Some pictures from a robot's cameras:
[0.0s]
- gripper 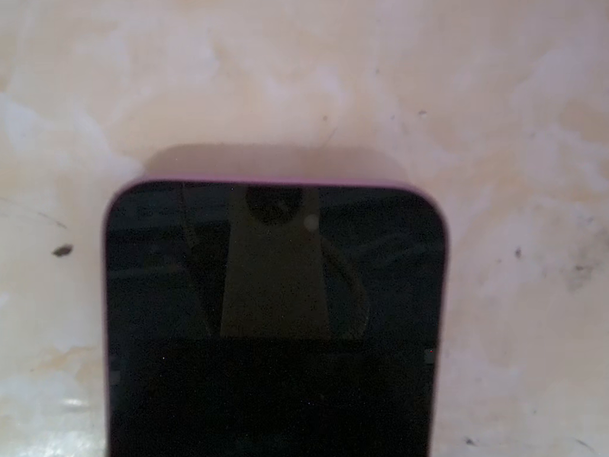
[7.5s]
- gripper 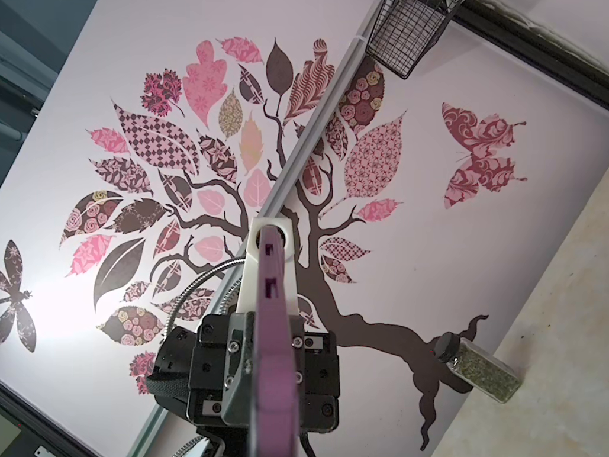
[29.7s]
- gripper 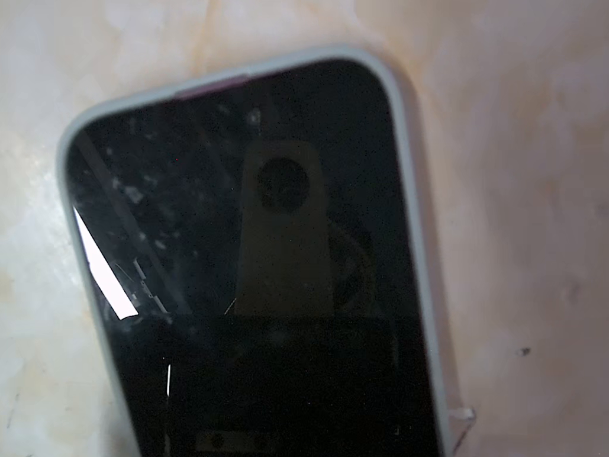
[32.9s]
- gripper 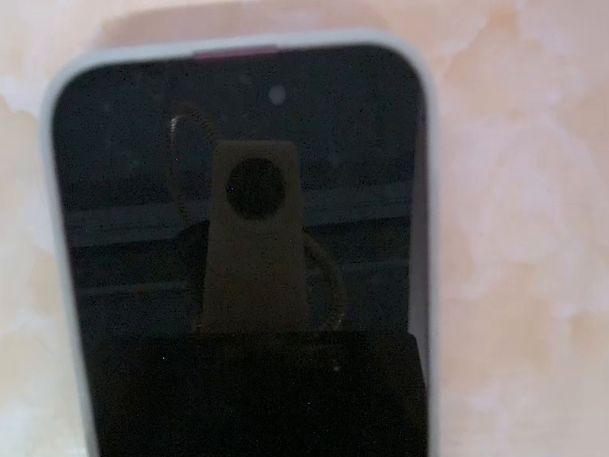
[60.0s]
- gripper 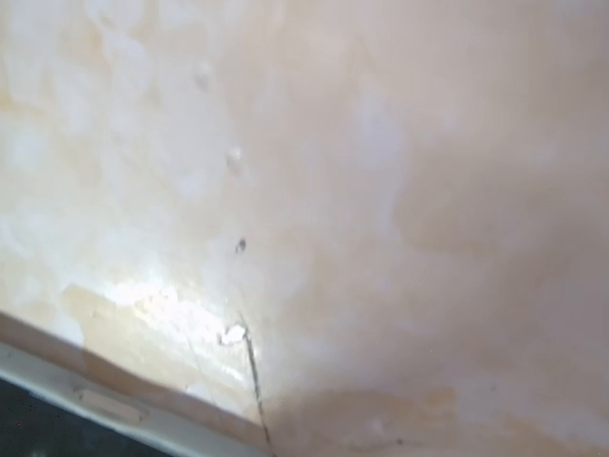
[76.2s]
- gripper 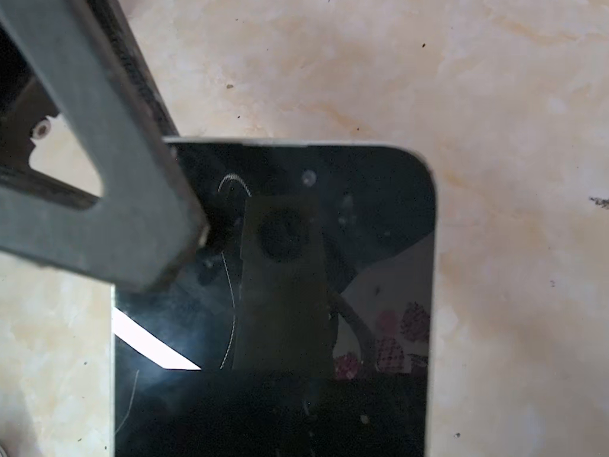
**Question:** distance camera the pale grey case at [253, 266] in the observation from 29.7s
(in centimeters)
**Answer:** It's about 9.1 cm away.

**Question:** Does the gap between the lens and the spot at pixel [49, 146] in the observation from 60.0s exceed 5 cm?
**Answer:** Yes.

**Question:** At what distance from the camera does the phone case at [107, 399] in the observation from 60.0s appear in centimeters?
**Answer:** Roughly 10.0 cm from the viewpoint.

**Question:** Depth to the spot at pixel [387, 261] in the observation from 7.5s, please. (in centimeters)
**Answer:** I'd say 74.6 cm.

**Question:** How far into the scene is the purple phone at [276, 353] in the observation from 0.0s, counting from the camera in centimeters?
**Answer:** 8.1 cm.

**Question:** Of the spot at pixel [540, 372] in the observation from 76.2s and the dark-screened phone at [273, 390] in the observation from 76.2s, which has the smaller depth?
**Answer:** The dark-screened phone at [273, 390] in the observation from 76.2s is nearer.

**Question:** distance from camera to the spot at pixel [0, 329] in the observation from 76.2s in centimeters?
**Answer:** I'd estimate 29.2 cm.

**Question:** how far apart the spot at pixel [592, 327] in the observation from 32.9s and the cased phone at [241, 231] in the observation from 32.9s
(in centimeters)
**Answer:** About 8.6 cm.

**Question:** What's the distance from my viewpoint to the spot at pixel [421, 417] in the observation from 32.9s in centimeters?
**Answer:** About 8.4 cm from the camera.

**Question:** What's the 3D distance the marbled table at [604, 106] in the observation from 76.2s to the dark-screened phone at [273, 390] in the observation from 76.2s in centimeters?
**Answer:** Roughly 30.5 cm.

